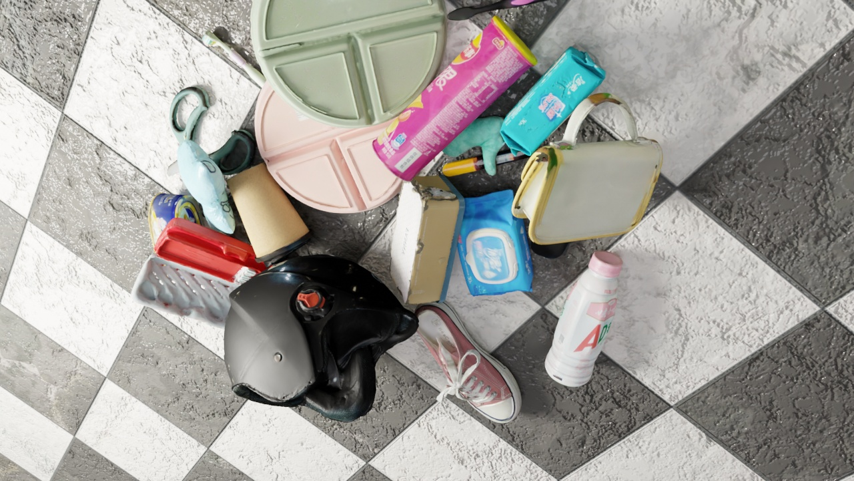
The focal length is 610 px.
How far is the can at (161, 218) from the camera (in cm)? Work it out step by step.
Edge pixels: (155, 196), (155, 250)
True span parallel to the image plane: about 8.5 cm
Span in pixels = 250 - 196 = 54 px
Depth = focal length * true span / span in pixels = 610 * 8.5 / 54 = 96.0 cm
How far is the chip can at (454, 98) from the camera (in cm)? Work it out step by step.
Edge pixels: (518, 36), (387, 168)
True span parallel to the image plane: about 22.0 cm
Span in pixels = sqrt((518 - 387)^2 + (168 - 36)^2) = 186 px
Depth = focal length * true span / span in pixels = 610 * 22.0 / 186 = 72.2 cm
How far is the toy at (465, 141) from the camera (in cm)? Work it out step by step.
Edge pixels: (443, 150), (495, 174)
True span parallel to the image plane: about 7.3 cm
Span in pixels = sqrt((495 - 443)^2 + (174 - 150)^2) = 57 px
Depth = focal length * true span / span in pixels = 610 * 7.3 / 57 = 78.1 cm
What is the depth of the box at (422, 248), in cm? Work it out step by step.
Edge pixels: (437, 175), (411, 305)
True span parallel to the image plane: about 17.9 cm
Span in pixels = sqrt((437 - 411)^2 + (305 - 175)^2) = 133 px
Depth = focal length * true span / span in pixels = 610 * 17.9 / 133 = 82.1 cm
